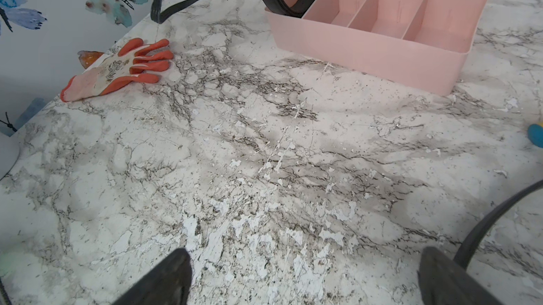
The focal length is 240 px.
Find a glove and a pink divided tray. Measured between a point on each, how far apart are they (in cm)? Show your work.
Glove: pixel (112, 75), depth ≈ 45.9 cm
Pink divided tray: pixel (371, 53), depth ≈ 31.8 cm
Offset in the image plane ≈ 46.1 cm
Depth offset = 45.9 - 31.8 = 14.1 cm
Total distance = √(offset in the image plane² + depth offset²) = √(46.1² + 14.1²) = 48.2 cm
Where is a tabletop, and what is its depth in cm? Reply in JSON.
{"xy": [251, 192], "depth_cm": 29.9}
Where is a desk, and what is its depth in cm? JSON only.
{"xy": [251, 155], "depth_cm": 32.6}
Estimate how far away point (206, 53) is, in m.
0.465
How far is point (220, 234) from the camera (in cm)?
28.0
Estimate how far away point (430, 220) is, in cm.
24.2
